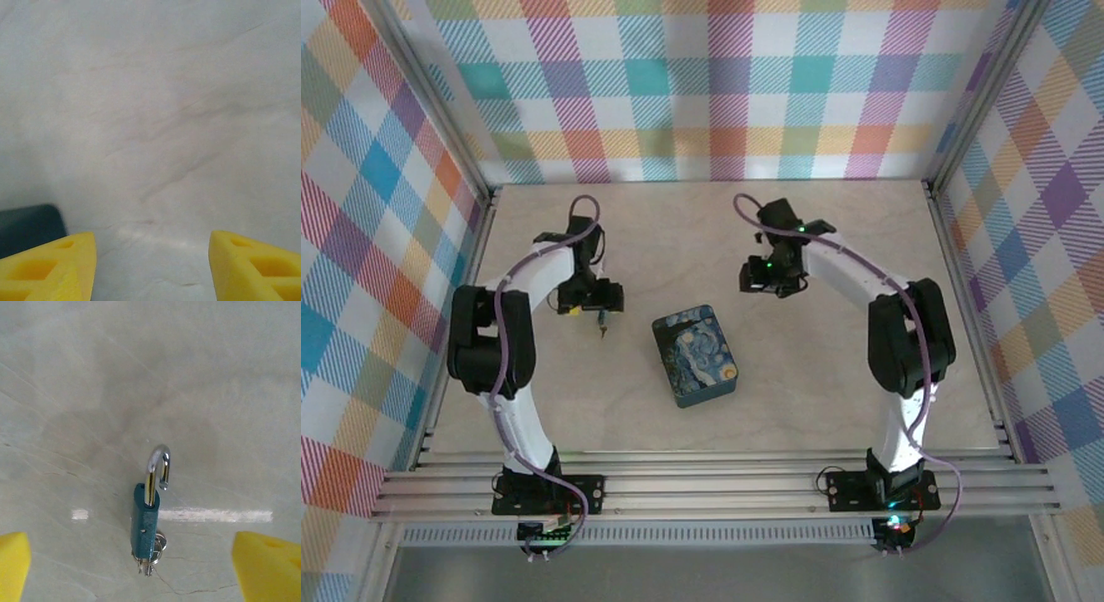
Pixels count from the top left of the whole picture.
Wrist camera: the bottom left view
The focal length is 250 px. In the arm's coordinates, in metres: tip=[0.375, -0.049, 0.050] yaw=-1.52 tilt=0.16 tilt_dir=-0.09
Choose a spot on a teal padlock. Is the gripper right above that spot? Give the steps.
Teal padlock: pixel (145, 523)
Spot straight below the gripper: (129, 523)
Gap right in the picture ~ 0.006 m
Gap up in the picture ~ 0.004 m
Picture right, in the arm's axes = (cos(yaw), sin(yaw)) = (cos(-1.52), sin(-1.52)) = (0.051, -0.999)
Picture up, in the arm's axes = (-sin(yaw), cos(yaw)) = (0.999, 0.051)
Move = gap right * picture right + gap up * picture up = 0.006 * (0.051, -0.999) + 0.004 * (0.999, 0.051) = (0.004, -0.006) m
Target = tip + move = (0.375, -0.049) + (0.004, -0.006) = (0.379, -0.055) m
Distance to move = sqrt(0.004**2 + (-0.006)**2) = 0.007 m
Lined up (within 0.02 m)? 0.007 < 0.02, so yes
